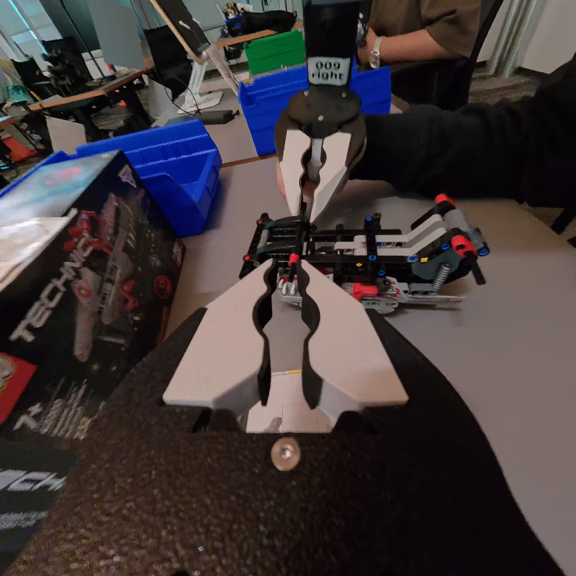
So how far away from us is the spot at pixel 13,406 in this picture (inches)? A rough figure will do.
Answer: 5 in
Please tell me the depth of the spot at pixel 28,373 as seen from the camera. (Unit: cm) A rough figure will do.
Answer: 13 cm
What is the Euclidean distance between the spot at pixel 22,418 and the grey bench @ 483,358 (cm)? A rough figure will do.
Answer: 31 cm
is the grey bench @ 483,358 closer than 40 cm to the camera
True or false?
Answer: true
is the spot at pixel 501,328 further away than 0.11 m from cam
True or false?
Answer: true
